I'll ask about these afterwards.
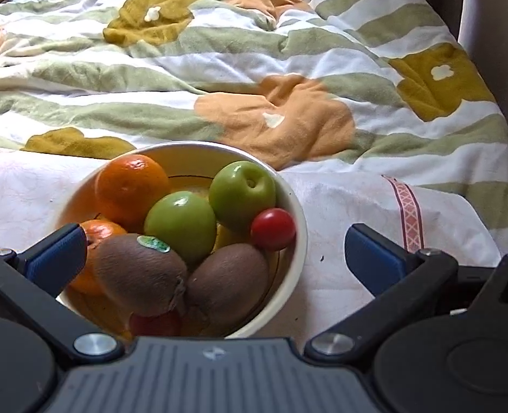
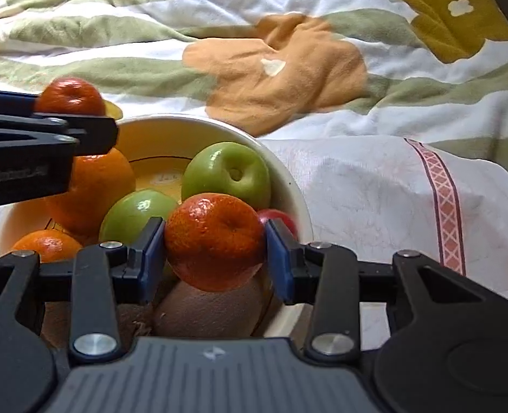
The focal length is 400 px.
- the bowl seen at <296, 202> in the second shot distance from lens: 0.232 metres
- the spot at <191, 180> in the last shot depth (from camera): 0.223 metres
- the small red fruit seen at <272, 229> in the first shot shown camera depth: 0.287 metres
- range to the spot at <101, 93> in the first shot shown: 0.791 metres
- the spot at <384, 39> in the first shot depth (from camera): 0.879 metres
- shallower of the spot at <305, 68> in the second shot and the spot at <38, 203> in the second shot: the spot at <38, 203> in the second shot
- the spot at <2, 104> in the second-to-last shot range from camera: 0.784 metres
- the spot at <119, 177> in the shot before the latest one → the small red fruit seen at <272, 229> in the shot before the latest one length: 0.124 metres
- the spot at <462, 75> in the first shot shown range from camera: 0.717 metres
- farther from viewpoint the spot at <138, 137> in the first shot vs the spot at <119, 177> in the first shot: the spot at <138, 137> in the first shot
